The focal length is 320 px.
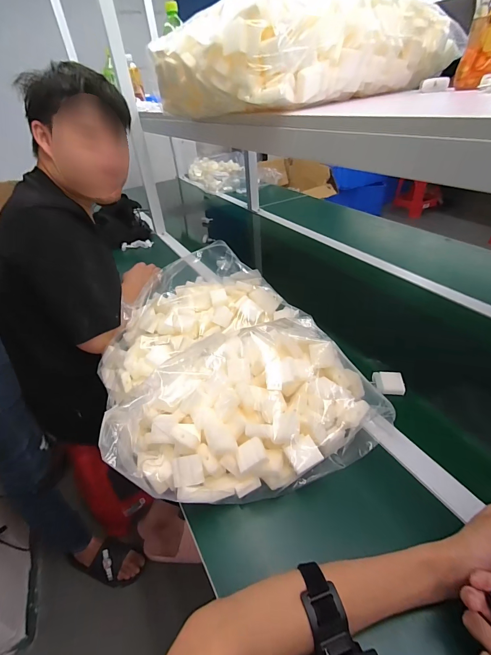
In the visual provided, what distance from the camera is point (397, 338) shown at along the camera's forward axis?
1.33 metres

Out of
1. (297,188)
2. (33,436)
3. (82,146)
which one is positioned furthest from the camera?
(297,188)

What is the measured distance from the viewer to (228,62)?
0.47 metres

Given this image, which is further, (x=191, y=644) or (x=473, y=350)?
(x=473, y=350)

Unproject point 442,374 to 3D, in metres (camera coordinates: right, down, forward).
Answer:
(0.679, 0.160, 1.126)

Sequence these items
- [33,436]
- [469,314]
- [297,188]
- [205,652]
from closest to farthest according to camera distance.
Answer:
[205,652], [33,436], [469,314], [297,188]

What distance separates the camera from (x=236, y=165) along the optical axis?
6.842 feet

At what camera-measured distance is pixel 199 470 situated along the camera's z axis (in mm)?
425

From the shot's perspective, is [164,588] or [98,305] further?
[164,588]

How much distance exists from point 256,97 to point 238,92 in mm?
32

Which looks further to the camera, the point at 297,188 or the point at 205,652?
the point at 297,188

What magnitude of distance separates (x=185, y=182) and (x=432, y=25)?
1.67m

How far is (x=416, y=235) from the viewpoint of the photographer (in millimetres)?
1170

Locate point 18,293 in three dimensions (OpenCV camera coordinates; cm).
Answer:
(-46.7, -7.1, 65.9)

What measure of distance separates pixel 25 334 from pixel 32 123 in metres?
0.44

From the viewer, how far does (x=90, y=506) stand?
99.8 centimetres

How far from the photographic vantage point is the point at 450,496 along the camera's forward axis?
0.43 meters

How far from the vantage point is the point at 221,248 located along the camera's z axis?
801mm

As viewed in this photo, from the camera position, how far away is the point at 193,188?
6.784 feet

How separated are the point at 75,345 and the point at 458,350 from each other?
1083mm

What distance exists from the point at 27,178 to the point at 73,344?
0.38 m

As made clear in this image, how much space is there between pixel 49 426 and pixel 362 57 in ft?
3.35

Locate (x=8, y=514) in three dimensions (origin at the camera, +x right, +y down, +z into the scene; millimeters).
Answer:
(-651, 514, 877)
